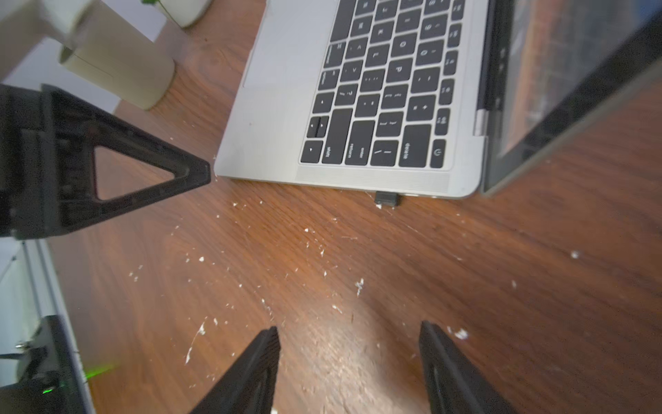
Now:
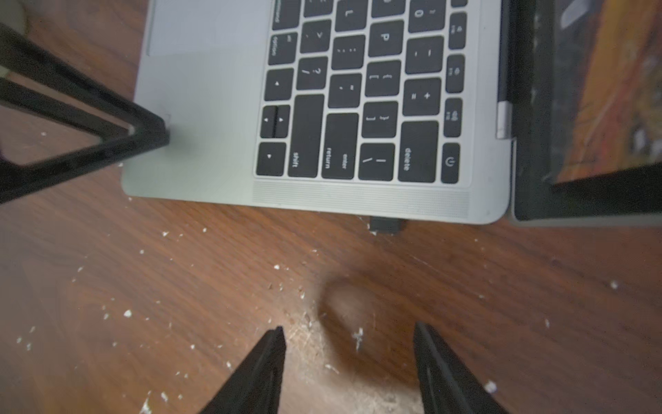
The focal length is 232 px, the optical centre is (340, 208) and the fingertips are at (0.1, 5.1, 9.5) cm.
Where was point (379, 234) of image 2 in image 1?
[383, 207]
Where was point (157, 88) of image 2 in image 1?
[246, 108]
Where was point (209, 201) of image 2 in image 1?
[266, 180]
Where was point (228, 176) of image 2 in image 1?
[281, 163]
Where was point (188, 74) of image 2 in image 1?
[265, 98]
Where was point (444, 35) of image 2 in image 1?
[440, 66]
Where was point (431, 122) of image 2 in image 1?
[426, 125]
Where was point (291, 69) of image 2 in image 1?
[332, 92]
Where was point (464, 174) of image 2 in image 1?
[447, 160]
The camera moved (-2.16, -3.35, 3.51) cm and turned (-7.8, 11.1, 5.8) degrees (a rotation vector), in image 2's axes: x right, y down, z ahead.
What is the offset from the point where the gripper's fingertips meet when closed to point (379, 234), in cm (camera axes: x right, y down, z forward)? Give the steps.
Same point in image 1: (383, 207)
Lens distortion: small
Corrected for the turn = (383, 207) rotated by (7.8, -11.1, -5.8) degrees = (336, 173)
Shift in y = 173 - 234 = -61 px
Pixels from centre = 173 - 208 = -35 px
Depth = (focal length · move down - pixels from centre · move ahead) / shift = (232 · (-3.35) - (-35) · 3.51) / (-61) = (-777.2 - (-122.85)) / (-61) = -654.35 / (-61) = 10.7 cm
Right of the camera = (x - centre x) · depth / focal length = (379 - 340) · 10.7 / 232 = 1.8 cm
Down from the camera = (y - centre y) · depth / focal length = (234 - 208) · 10.7 / 232 = 1.2 cm
From the fingertips = (right, down, depth) - fingertips = (1.8, 1.2, 10.7) - (0.1, 5.1, 9.5) = (1.7, -3.9, 1.2) cm
Between the fingers? no
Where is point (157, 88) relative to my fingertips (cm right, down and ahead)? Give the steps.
Same point in image 1: (246, 108)
Lens distortion: small, but non-square pixels can throw off triangulation
Estimated depth ≈ 14.9 cm
Right of the camera ≈ -11.8 cm
Down from the camera ≈ -7.2 cm
From the fingertips = (right, down, depth) - fingertips = (-11.8, -7.2, 14.9) - (0.1, 5.1, 9.5) = (-11.9, -12.3, 5.4) cm
Between the fingers? no
